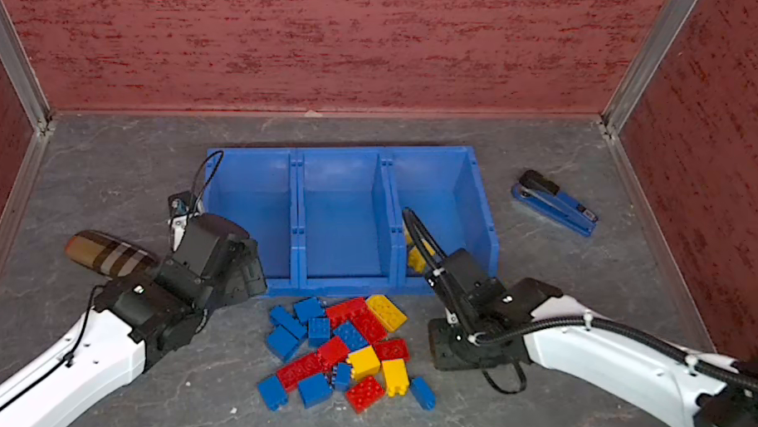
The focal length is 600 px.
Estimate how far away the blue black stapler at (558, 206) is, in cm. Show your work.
Edges: (518, 180), (597, 232)
Actual span ≈ 16.0 cm
Span in pixels = √((597 - 518)² + (232 - 180)²) = 95 px
Distance = focal length × actual span / span in pixels = 600 × 16.0 / 95 = 101.1 cm
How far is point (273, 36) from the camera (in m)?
1.12
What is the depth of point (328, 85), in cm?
120.5
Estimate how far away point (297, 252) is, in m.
0.92
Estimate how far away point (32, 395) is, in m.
0.47
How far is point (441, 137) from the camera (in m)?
1.21
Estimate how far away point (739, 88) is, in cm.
92.0
